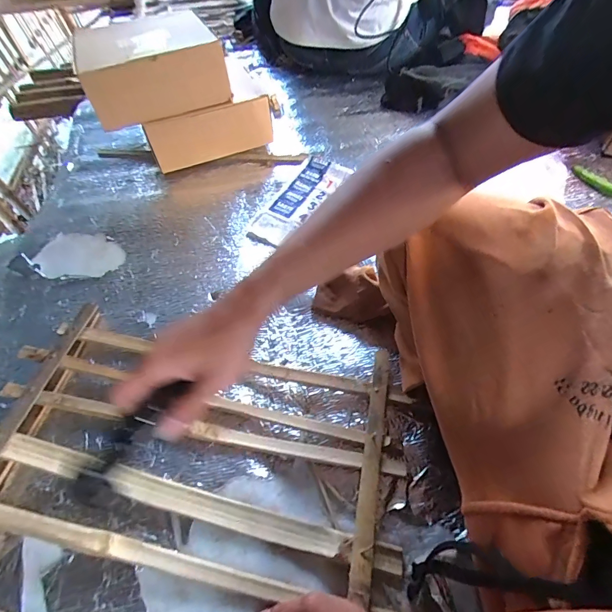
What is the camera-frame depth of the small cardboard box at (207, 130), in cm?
76.1
